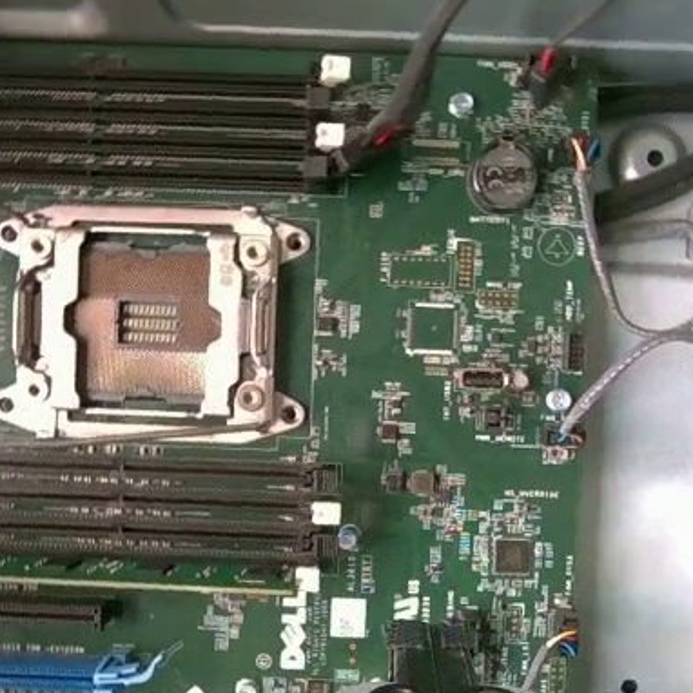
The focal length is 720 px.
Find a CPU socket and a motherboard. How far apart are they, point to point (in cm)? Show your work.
CPU socket: at (146, 305), depth ≈ 23.3 cm
Motherboard: at (178, 416), depth ≈ 23.4 cm
Gap across the image ≈ 3.8 cm
Depth gap = 23.4 − 23.3 = 0.1 cm
Straight-line distance = √(gap across the image² + depth gap²) = √(3.8² + 0.1²) = 3.8 cm
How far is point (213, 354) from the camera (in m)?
0.230
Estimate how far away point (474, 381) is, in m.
0.224
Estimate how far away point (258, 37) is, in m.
0.228
